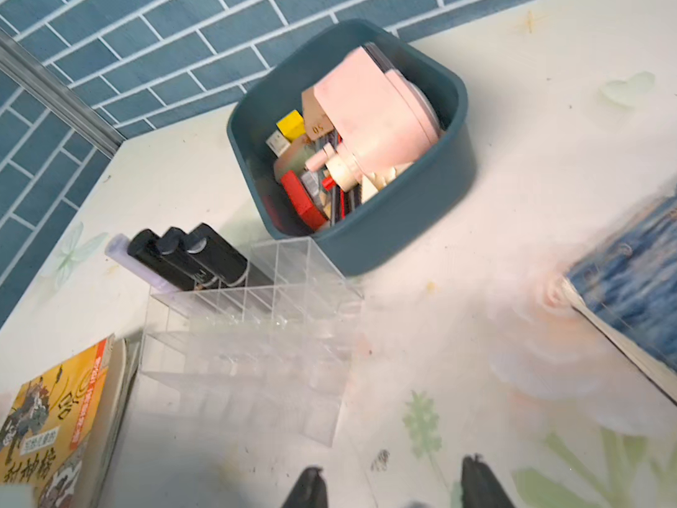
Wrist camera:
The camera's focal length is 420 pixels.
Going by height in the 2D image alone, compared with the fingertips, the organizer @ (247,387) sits higher.
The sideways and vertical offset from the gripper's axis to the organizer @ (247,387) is 10.3 centimetres left and 14.1 centimetres down.
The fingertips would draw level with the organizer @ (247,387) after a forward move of 17.0 centimetres.
